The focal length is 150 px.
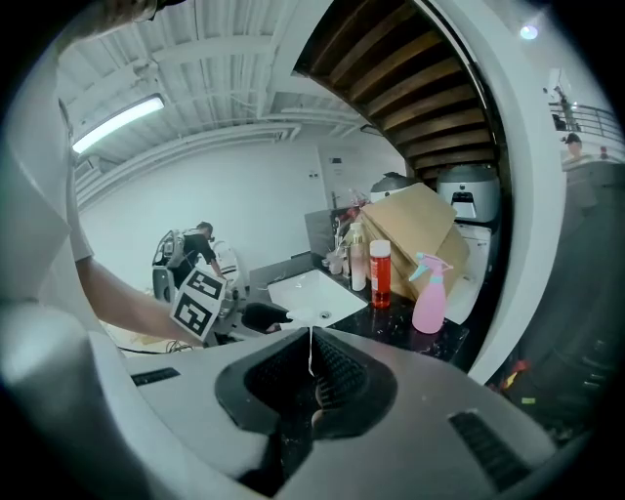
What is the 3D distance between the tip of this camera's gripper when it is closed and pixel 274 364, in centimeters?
4.4

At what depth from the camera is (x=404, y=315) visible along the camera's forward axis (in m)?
0.383

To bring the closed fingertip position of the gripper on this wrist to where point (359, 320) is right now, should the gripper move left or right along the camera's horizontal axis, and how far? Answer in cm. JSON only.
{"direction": "right", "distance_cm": 14.4}

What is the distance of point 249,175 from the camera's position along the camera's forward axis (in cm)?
213.3

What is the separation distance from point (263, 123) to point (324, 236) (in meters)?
2.012

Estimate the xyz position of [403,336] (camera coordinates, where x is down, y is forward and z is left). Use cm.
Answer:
(22.0, 31.8, -23.2)

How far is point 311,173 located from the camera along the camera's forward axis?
2.551m

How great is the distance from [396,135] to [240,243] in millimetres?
2841

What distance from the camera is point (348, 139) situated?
269.4cm

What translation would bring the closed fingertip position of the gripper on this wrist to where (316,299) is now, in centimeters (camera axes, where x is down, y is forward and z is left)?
(19.2, 63.5, -1.9)

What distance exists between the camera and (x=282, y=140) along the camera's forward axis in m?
2.212

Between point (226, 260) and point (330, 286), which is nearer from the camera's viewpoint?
point (330, 286)

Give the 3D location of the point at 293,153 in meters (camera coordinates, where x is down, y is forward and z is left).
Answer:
(-1.764, 2.346, 0.377)

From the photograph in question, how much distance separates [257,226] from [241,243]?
1.269ft

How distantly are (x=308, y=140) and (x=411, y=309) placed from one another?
3.067m

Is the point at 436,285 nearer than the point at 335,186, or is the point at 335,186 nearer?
the point at 436,285

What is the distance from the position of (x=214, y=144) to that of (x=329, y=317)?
2.714m

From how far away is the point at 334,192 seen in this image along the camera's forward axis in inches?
111.27

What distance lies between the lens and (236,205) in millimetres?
2142

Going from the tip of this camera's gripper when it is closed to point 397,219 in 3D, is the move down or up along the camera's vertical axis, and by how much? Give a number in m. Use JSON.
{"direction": "up", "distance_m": 0.162}

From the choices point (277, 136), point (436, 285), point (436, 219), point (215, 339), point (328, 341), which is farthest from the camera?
point (277, 136)

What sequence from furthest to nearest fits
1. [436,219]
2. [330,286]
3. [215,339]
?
[330,286] → [436,219] → [215,339]

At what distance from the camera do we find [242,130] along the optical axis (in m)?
1.597

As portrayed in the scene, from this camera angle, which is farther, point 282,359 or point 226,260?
point 226,260

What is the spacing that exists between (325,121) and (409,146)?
1447mm

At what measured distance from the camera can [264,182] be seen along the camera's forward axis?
225.1cm

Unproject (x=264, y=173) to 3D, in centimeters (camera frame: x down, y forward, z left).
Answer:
(-131.6, 222.2, 84.1)
